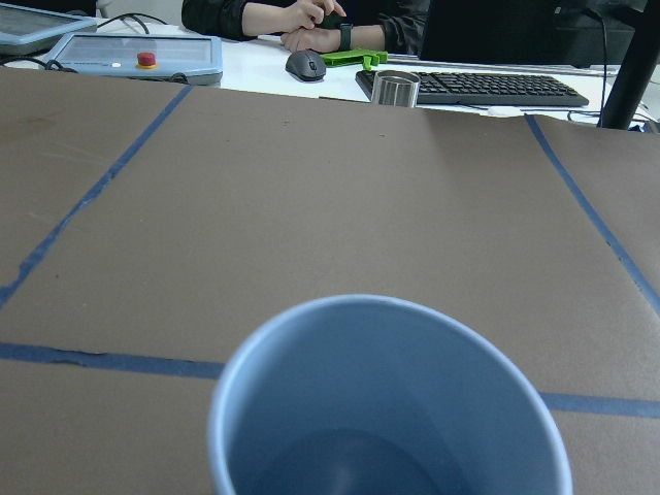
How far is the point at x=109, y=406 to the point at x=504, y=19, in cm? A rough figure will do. 61 cm.
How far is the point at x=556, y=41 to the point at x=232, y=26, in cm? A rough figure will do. 71 cm.
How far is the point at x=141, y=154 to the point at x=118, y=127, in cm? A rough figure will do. 6 cm.
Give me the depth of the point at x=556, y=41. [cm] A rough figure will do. 64 cm.
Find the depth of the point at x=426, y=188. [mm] 413 mm.
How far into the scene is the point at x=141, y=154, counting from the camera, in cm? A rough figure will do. 42 cm.
